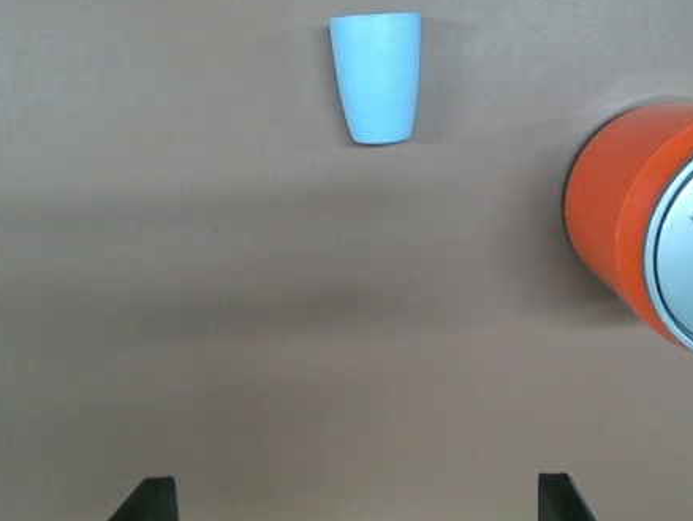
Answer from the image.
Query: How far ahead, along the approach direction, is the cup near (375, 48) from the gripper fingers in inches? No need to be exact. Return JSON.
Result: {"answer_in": 14}
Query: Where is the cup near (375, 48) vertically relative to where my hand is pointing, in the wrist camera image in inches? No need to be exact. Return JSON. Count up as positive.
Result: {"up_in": 8}
